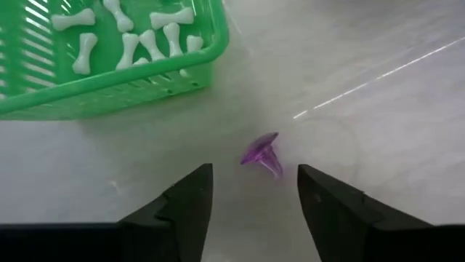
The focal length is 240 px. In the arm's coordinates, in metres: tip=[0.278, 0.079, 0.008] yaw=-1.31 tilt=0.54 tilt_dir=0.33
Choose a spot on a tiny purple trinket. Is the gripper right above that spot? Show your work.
Tiny purple trinket: at (261, 153)
Where the gripper would land: (255, 174)
Gap right in the image ≈ 0.004 m
Gap up in the image ≈ 0.010 m
Image right, in the arm's axes = (cos(yaw), sin(yaw)) = (cos(-1.31), sin(-1.31)) = (0.258, -0.966)
Image up, in the arm's axes = (-sin(yaw), cos(yaw)) = (0.966, 0.258)
Move = gap right × image right + gap up × image up = 0.004 × (0.258, -0.966) + 0.010 × (0.966, 0.258) = (0.011, -0.001) m
Target = tip + move = (0.278, 0.079) + (0.011, -0.001) = (0.289, 0.078) m
Distance to move = √(0.011² + (-0.001)²) = 0.011 m
Lined up (within 0.02 m)? 0.011 < 0.02, so yes
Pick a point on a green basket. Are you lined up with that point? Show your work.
Green basket: at (110, 81)
Where the gripper would land: (255, 174)
Gap right in the image ≈ -0.050 m
Gap up in the image ≈ 0.030 m
Image right, in the arm's axes = (cos(yaw), sin(yaw)) = (cos(-1.31), sin(-1.31)) = (0.258, -0.966)
Image up, in the arm's axes = (-sin(yaw), cos(yaw)) = (0.966, 0.258)
Move = gap right × image right + gap up × image up = -0.050 × (0.258, -0.966) + 0.030 × (0.966, 0.258) = (0.016, 0.056) m
Target = tip + move = (0.278, 0.079) + (0.016, 0.056) = (0.294, 0.135) m
Distance to move = √(0.016² + 0.056²) = 0.058 m
Lined up (within 0.02 m)? 0.058 ≥ 0.02, so no
